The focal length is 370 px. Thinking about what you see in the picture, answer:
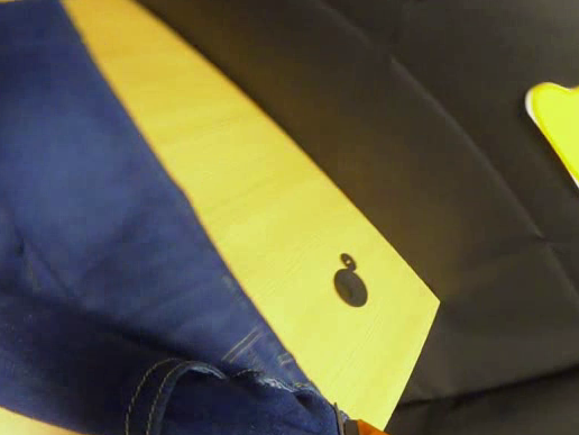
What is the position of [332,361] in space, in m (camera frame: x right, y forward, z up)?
(0.047, 0.370, -0.182)

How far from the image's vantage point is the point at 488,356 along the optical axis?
0.528 m

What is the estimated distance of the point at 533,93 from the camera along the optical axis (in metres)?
0.291

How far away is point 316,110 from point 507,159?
25.4 centimetres

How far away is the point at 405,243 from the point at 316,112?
0.820ft

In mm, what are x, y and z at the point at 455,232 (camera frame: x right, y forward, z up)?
(222, 448, -18)

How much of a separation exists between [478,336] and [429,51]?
511mm

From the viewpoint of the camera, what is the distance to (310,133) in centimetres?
50.3

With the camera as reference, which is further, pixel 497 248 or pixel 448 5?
pixel 497 248

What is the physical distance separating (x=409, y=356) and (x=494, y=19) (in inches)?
19.05

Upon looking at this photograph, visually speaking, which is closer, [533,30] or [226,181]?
[533,30]

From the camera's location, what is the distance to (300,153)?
570mm

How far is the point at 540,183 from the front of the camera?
0.339 m

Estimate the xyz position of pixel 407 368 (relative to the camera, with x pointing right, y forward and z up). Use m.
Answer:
(0.158, 0.425, -0.228)

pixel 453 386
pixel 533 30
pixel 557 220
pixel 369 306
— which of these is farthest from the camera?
pixel 453 386

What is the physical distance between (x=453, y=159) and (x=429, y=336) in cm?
38.4

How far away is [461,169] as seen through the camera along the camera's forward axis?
392mm

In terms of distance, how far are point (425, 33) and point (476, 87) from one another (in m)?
0.086

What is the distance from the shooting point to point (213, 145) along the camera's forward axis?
47.7cm

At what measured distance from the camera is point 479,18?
0.278 metres

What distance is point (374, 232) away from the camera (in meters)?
0.554

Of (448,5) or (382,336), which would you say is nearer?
(448,5)

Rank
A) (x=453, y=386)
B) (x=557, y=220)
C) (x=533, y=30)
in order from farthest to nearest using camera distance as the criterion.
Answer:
1. (x=453, y=386)
2. (x=557, y=220)
3. (x=533, y=30)
